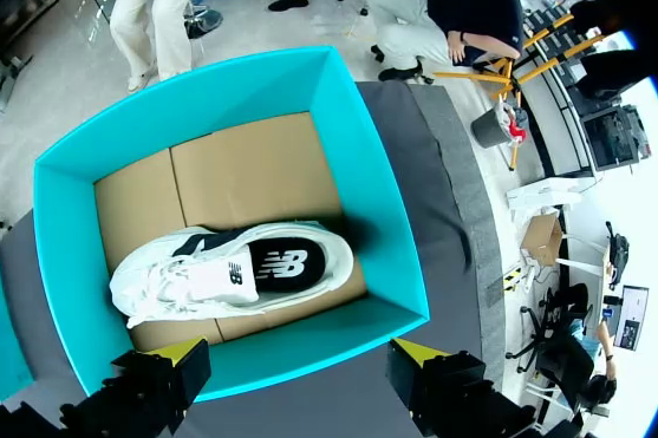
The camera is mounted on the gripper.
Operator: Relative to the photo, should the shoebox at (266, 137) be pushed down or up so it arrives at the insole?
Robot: down
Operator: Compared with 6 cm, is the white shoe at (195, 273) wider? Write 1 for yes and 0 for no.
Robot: 1
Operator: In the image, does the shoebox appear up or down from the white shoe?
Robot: up
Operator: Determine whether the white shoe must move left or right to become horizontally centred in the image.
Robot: right
